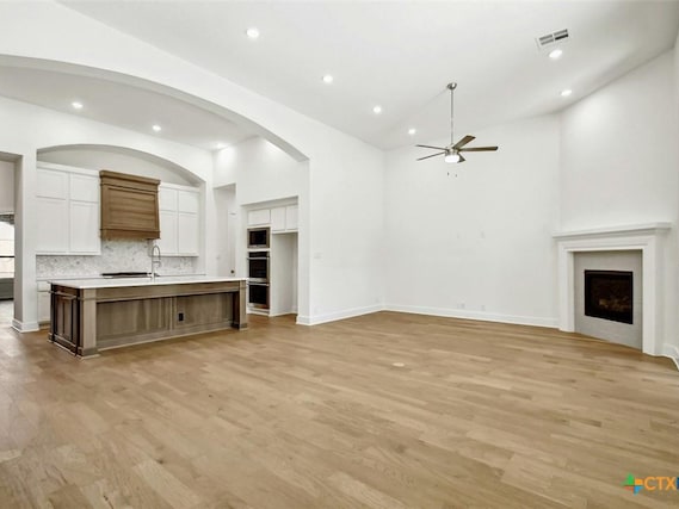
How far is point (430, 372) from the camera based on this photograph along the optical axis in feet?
11.7

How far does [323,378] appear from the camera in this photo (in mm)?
3420

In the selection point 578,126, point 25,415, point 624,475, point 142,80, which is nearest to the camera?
point 624,475

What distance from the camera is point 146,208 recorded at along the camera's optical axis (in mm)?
7492

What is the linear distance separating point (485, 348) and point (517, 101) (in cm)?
388

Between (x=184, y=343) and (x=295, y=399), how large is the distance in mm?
2665

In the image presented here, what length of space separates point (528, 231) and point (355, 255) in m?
3.25

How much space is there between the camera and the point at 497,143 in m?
6.52

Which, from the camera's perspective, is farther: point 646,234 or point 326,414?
point 646,234

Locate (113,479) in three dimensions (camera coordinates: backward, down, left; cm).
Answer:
(-183, 117, 117)

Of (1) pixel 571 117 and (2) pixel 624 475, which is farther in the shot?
(1) pixel 571 117

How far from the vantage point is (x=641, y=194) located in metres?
4.53

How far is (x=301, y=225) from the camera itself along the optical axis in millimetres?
6440

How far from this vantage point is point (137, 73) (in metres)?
4.10

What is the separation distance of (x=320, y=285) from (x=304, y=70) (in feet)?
11.6

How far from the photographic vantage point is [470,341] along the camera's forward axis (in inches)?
193

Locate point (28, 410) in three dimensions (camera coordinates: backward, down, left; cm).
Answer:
(-268, 119, 237)

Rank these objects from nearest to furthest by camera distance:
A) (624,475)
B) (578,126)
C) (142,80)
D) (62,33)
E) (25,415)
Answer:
(624,475) → (25,415) → (62,33) → (142,80) → (578,126)

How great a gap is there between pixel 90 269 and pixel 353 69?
6349mm

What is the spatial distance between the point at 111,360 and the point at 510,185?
21.8 feet

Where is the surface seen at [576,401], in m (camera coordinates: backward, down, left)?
(-2.81, 1.19, -1.92)

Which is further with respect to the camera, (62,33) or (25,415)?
(62,33)

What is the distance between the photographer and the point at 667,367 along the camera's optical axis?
145 inches
